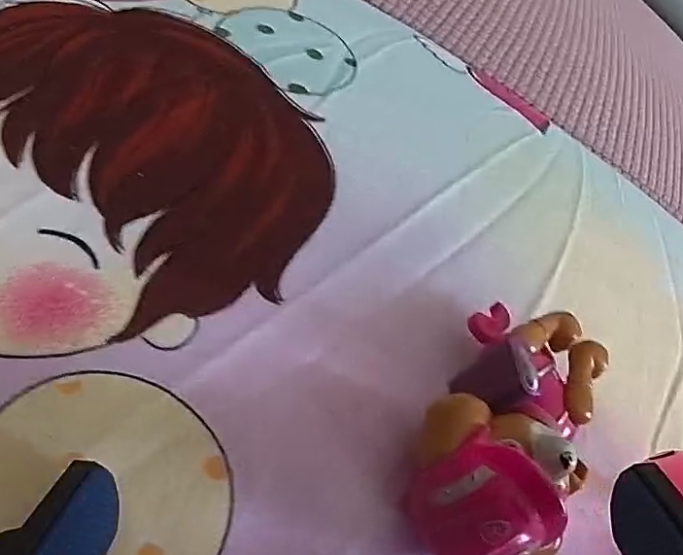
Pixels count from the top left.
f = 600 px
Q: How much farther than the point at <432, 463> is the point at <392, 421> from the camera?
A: By about 0.021 metres.
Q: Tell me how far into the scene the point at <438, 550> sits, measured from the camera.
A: 0.126 metres from the camera.
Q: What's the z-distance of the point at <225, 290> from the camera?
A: About 0.152 metres from the camera.
